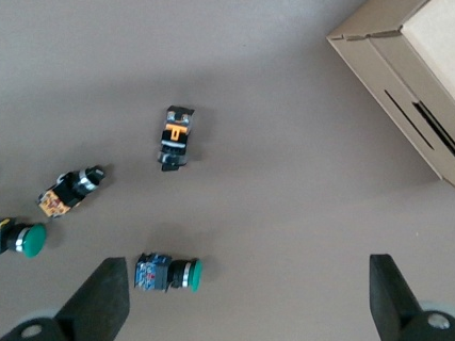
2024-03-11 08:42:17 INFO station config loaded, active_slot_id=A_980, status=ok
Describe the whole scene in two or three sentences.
Four small, mostly black components lie scattered on a plain grey surface, two of them with green round ends and two with orange or yellowish parts. A light brown box-like object with dark slots is in the upper right corner. Two dark gripper fingers reach in from the bottom edge.
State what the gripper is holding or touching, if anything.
Nothing; the fingers are open.
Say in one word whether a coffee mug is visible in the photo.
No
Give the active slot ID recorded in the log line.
A_980
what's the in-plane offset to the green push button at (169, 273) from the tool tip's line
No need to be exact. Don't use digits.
left: one hundred nineteen millimetres and down: one hundred eighty-one millimetres
